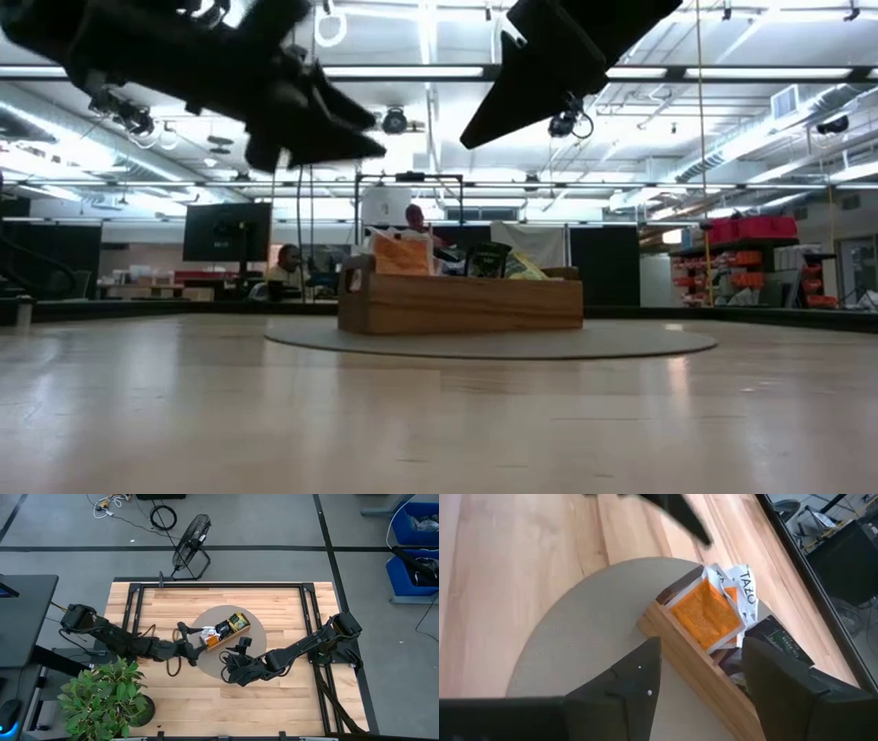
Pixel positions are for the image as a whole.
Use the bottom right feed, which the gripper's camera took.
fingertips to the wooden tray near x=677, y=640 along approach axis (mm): 120
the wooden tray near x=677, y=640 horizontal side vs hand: left
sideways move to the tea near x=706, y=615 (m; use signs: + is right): 0.013
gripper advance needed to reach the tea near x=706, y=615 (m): 0.123
